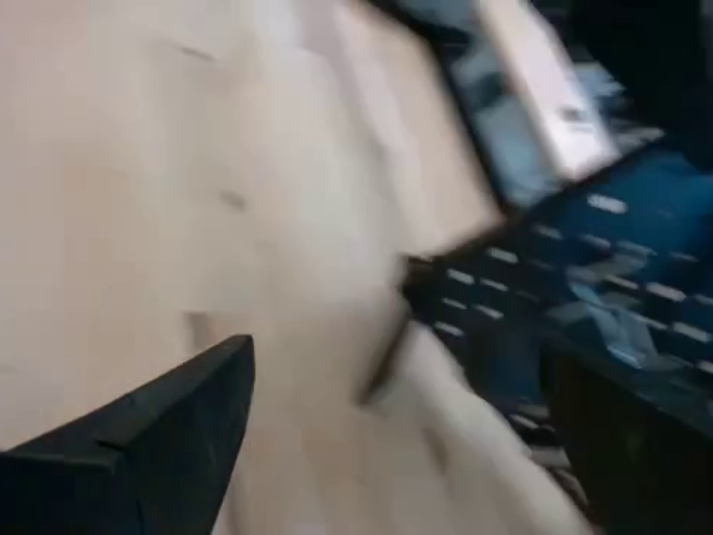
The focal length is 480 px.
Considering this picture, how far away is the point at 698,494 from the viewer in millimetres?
63

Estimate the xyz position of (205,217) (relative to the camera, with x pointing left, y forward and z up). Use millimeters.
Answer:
(69, 218, 23)

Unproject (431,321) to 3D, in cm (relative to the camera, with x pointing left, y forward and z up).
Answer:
(-4.1, 26.2, -3.0)

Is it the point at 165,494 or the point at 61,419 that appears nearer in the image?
the point at 165,494

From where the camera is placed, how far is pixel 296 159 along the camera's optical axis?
28.7 cm

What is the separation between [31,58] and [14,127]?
0.120 feet

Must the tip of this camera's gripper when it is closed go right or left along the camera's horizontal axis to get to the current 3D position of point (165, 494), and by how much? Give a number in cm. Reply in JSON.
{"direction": "left", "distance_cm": 3.6}

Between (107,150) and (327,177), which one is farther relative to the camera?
(327,177)

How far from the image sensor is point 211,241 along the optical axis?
0.216m

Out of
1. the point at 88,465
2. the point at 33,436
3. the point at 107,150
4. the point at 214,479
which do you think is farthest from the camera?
the point at 107,150

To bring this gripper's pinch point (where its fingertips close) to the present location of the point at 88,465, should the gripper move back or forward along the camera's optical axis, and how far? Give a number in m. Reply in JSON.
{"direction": "back", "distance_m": 0.060}

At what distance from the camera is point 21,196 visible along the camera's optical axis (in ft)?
0.537

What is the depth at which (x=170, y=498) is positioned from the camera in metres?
0.066

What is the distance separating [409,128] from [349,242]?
182 millimetres

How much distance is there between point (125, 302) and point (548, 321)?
0.186 metres

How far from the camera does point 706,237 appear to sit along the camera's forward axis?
18.9 centimetres

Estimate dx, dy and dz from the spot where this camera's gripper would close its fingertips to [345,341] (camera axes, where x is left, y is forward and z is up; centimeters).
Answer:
(1.5, 14.2, -2.0)

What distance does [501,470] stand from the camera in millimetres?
308

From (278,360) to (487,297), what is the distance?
0.354 ft

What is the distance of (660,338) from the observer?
8.32 inches

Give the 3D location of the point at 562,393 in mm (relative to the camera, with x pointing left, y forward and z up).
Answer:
(-40, 94, -25)

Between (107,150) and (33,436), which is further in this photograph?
(107,150)

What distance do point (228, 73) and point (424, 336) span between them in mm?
198

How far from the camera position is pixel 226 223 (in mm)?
227

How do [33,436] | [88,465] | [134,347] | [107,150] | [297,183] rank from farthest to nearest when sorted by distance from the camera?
[297,183], [107,150], [134,347], [33,436], [88,465]

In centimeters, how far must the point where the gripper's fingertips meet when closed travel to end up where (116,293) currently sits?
11.8

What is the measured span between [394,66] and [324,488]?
1.284 feet
